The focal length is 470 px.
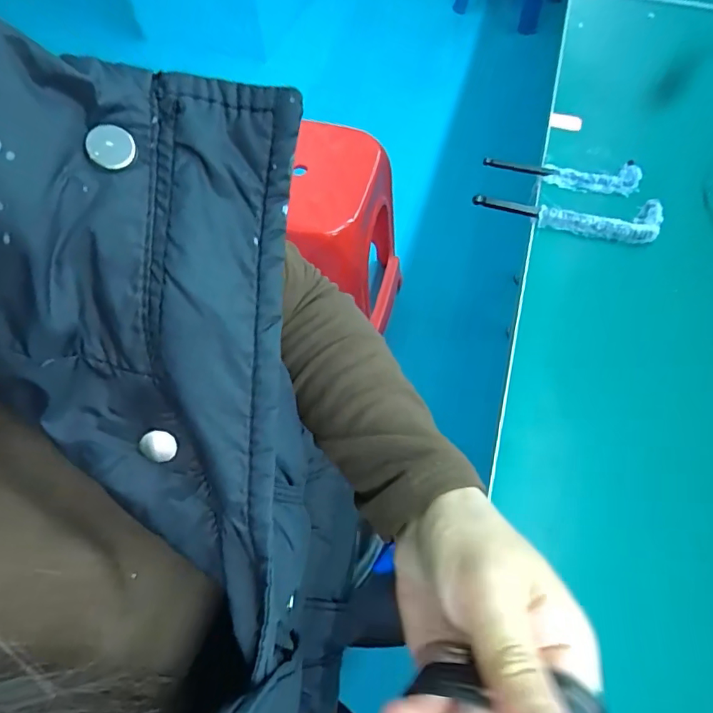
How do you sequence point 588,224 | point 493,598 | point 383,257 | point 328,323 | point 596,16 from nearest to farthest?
point 493,598, point 328,323, point 588,224, point 596,16, point 383,257

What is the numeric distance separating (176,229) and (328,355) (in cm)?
19.6

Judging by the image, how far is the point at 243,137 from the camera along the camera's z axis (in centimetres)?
12.3

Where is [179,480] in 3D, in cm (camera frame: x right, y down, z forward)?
(-5.4, 3.8, 14.5)

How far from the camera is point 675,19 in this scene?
683mm

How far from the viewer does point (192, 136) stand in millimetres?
117

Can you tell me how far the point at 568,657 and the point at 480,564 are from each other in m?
0.044

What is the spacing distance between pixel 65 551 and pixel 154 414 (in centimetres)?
6.2

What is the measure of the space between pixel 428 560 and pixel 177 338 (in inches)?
6.04

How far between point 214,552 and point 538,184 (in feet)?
1.615

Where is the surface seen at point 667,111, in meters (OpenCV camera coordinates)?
(0.495, -0.390, 0.752)

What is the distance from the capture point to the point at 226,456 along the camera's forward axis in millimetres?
124

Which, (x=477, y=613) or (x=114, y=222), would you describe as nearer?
(x=114, y=222)

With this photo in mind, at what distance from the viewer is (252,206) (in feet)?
0.409

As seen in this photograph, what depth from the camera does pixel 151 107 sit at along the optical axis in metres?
0.118

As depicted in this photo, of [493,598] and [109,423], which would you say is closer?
[109,423]

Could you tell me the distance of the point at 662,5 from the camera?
686mm

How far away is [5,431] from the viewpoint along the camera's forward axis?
5.66 inches

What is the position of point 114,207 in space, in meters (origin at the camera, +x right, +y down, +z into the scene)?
(-0.058, -0.036, 0.114)

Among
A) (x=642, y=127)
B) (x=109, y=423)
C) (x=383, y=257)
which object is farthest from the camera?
(x=383, y=257)

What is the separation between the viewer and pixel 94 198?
11.4cm
